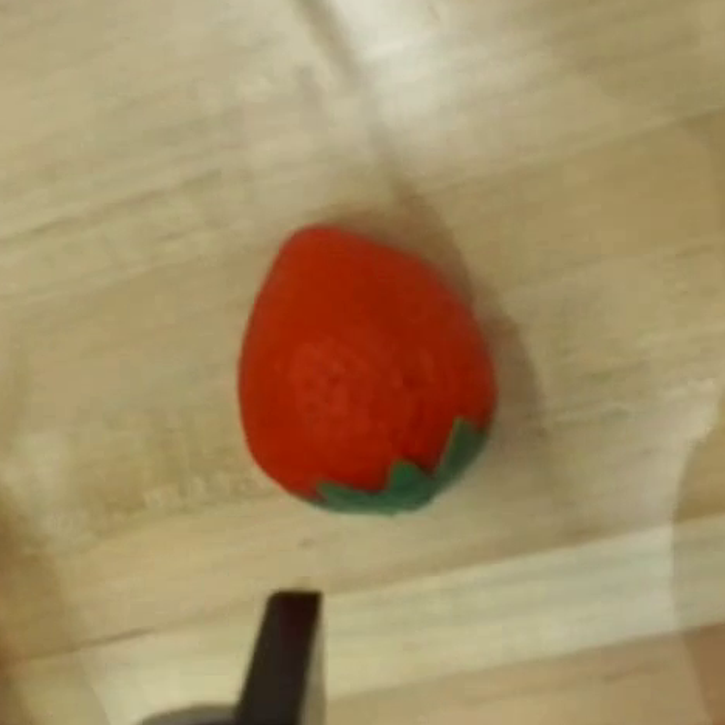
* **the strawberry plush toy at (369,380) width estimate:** 0.043 m.
